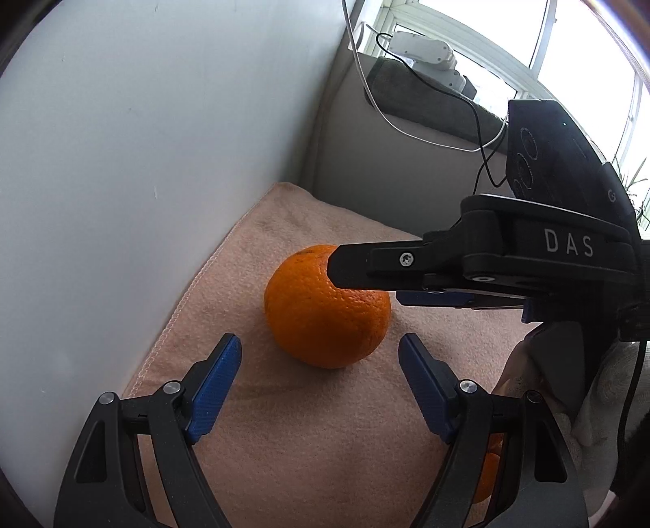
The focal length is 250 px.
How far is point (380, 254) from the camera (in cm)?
8.5
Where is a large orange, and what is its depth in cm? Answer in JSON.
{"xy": [328, 327], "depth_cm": 11.2}
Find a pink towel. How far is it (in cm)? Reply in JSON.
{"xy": [305, 446], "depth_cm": 10.3}
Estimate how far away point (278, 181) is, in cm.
27.7
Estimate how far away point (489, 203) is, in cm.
4.8
